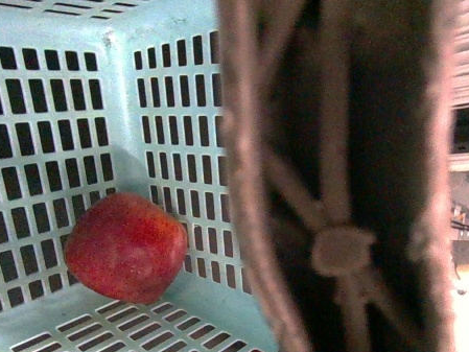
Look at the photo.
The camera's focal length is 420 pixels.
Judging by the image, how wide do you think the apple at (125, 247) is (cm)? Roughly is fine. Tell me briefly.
Edge to edge, the apple at (125, 247) spans 7cm.
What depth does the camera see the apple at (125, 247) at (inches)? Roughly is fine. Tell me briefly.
Looking through the camera, the apple at (125, 247) is about 11in away.
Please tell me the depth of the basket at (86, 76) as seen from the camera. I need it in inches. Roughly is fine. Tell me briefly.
The distance between the lens and the basket at (86, 76) is 12in.
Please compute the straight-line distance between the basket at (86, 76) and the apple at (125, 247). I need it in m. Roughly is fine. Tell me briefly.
Measured in 3D, the distance from the basket at (86, 76) to the apple at (125, 247) is 0.13m.
